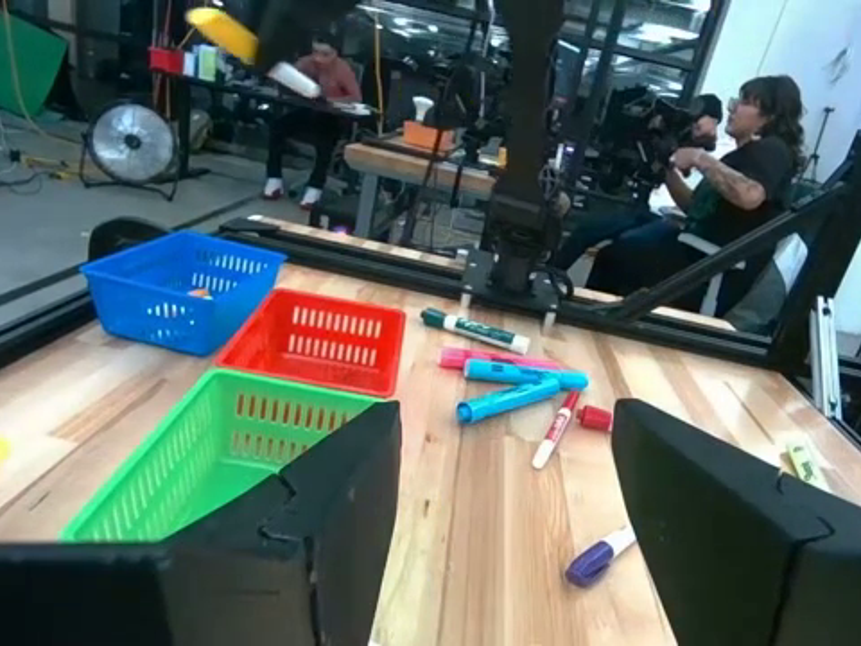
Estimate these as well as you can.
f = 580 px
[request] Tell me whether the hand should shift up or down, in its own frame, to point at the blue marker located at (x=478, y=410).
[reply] down
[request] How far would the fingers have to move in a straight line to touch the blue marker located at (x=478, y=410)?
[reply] 14.1 inches
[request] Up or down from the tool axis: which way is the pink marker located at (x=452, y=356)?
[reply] down
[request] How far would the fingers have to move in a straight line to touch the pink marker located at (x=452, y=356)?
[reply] 17.6 inches
